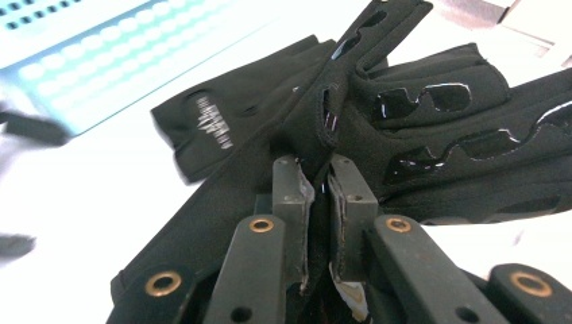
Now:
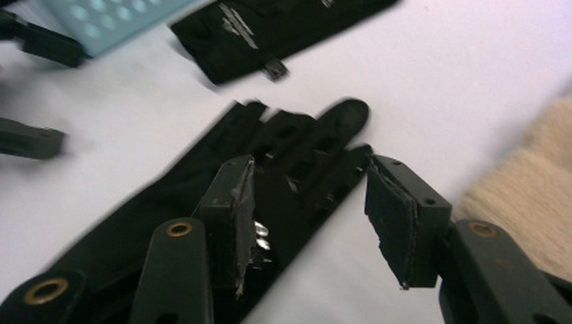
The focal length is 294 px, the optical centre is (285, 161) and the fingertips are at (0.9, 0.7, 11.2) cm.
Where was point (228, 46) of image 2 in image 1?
[202, 145]
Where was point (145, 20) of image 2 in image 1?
[128, 100]
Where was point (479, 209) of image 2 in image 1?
out of view
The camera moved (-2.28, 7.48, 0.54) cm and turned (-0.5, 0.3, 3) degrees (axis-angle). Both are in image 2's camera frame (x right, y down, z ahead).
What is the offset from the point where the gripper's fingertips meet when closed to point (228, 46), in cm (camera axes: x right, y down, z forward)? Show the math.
Match in image 1: (202, 145)
Lens distortion: small
Corrected for the turn = (202, 145) rotated by (0.5, -0.3, -3) degrees = (200, 147)
Disparity in y = 147 - 46 = 101 px
Pixels from centre = 147 - 161 = -14 px
Depth = (focal length × move down - pixels from centre × move ahead) / disparity = (294 × 7.48 - (-14) × 0.54) / 101 = (2199.12 - (-7.56)) / 101 = 2206.68 / 101 = 21.8 cm
Right of the camera = (x - centre x) × depth / focal length = (228 - 285) × 21.8 / 294 = -4.2 cm
Down from the camera = (y - centre y) × depth / focal length = (46 - 161) × 21.8 / 294 = -8.5 cm
Offset = (right, down, depth) - fingertips = (-4.2, -8.5, 21.8) - (0.9, 0.7, 11.2) = (-5.1, -9.2, 10.6) cm
Would closing now pinch that exact spot? no
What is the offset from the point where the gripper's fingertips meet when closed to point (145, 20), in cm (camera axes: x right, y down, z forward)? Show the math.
Match in image 1: (128, 100)
Lens distortion: small
Corrected for the turn = (128, 100) rotated by (0.5, -0.3, -3) degrees = (123, 106)
Disparity in y = 106 - 20 = 86 px
Pixels from centre = 106 - 161 = -55 px
Depth = (focal length × move down - pixels from centre × move ahead) / disparity = (294 × 7.48 - (-55) × 0.54) / 86 = (2199.12 - (-29.7)) / 86 = 2228.82 / 86 = 25.9 cm
Right of the camera ≈ -12.5 cm
Down from the camera ≈ -12.5 cm
Offset = (right, down, depth) - fingertips = (-12.5, -12.5, 25.9) - (0.9, 0.7, 11.2) = (-13.4, -13.2, 14.7) cm
Would closing now pinch that exact spot? no
